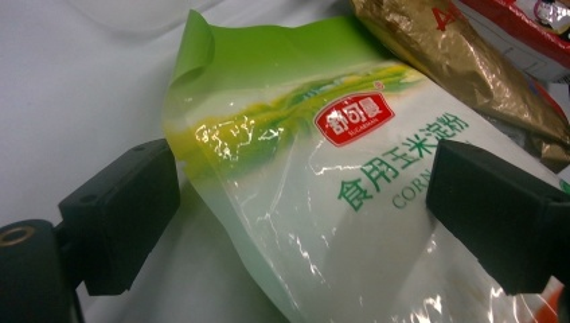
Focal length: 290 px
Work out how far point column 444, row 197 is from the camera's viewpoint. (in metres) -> I'd say 0.088 m.
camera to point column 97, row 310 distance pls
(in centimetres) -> Around 7.7 cm.
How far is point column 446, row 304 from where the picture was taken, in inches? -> The depth is 3.3 in.
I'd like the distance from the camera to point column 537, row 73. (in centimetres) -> Roughly 22.4 cm.
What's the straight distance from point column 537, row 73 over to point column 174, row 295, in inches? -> Best guess: 11.3 in.
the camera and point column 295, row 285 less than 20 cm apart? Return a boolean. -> true
